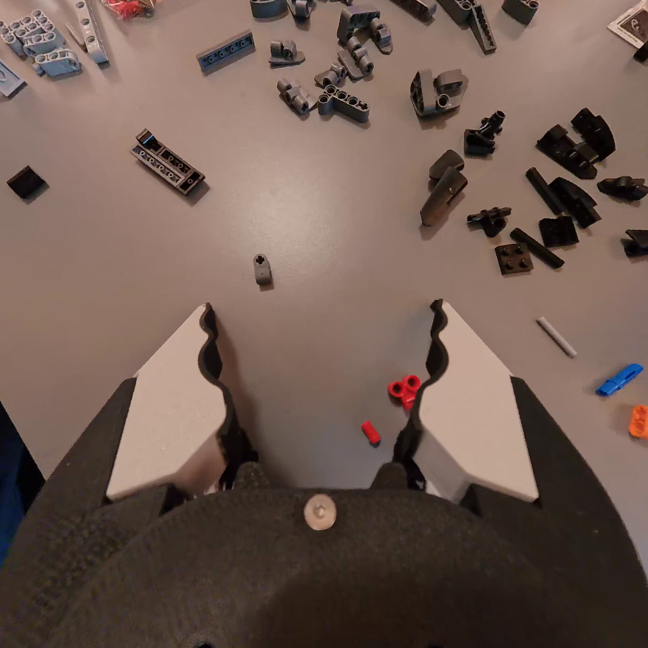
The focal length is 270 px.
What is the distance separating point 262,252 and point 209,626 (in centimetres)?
14.6

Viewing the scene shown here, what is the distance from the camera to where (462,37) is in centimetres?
18.4

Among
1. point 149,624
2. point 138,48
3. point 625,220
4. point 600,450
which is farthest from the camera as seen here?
point 138,48

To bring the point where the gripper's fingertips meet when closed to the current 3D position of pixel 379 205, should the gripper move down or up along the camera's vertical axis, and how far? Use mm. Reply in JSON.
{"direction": "up", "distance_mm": 55}

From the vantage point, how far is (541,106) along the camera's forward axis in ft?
0.565

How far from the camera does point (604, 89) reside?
0.570 feet

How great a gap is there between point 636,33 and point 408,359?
0.272m

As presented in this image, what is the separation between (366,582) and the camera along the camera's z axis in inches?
1.64

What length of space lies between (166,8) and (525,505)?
1.088 feet

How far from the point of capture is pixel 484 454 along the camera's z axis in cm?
6.3

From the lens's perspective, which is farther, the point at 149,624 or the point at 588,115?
the point at 588,115

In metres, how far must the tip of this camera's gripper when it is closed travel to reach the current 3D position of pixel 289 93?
0.131

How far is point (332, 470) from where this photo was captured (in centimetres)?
13.2

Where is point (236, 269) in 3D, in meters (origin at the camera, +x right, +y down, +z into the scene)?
(-0.050, -0.031, 0.154)

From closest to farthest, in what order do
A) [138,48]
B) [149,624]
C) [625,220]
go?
[149,624]
[625,220]
[138,48]

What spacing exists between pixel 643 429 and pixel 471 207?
13.9cm

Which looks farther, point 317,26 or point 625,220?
point 317,26

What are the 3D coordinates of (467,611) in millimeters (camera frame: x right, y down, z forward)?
(21, 41, 39)

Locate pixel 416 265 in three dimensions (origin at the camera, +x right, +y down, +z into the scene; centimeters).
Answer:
(5.2, -3.3, 15.3)

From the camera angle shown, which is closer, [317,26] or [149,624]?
[149,624]

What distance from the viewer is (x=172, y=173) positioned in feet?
0.530

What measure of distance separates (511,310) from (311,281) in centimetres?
11.0

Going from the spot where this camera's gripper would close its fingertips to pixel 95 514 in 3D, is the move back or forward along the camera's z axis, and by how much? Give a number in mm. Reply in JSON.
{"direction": "back", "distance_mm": 100}

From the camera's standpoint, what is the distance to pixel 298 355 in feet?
0.473

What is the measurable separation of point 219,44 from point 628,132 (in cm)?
26.3

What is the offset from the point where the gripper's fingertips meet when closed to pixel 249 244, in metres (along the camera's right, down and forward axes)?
(-0.044, -0.031, 0.005)

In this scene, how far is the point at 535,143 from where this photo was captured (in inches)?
6.58
